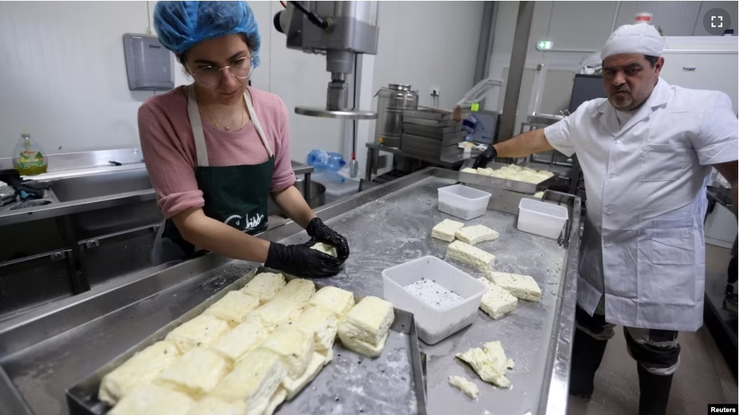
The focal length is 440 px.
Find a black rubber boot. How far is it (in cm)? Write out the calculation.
Pixel: (584, 363)
Opposite edges: (580, 396), (589, 334)
Size in the image = sqrt((589 - 580)**2 + (396 - 334)**2) = 63 px
Physical size ~ 25.8 cm
Depth = focal length * physical size / size in the image = 440 * 25.8 / 63 = 180.2 cm
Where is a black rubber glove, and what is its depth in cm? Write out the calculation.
Pixel: (302, 260)
Opposite edges: (267, 254), (338, 268)
Size in the image = sqrt((338 - 267)**2 + (268 - 254)**2) = 72 px
Physical size ~ 18.5 cm
Depth = focal length * physical size / size in the image = 440 * 18.5 / 72 = 113.1 cm
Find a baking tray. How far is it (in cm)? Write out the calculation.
Pixel: (326, 387)
Opposite edges: (66, 393), (423, 370)
Size in the image = sqrt((423 - 66)**2 + (393 - 370)**2) = 358 px
Physical size ~ 66.8 cm
Depth = focal length * physical size / size in the image = 440 * 66.8 / 358 = 82.1 cm
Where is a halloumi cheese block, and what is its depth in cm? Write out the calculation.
Pixel: (137, 372)
Opposite edges: (97, 398), (175, 346)
Size in the image = sqrt((175 - 97)**2 + (398 - 346)**2) = 94 px
Physical size ~ 15.8 cm
Depth = focal length * physical size / size in the image = 440 * 15.8 / 94 = 74.0 cm
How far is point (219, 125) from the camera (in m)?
1.165
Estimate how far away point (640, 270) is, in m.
1.490
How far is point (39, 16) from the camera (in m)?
1.748
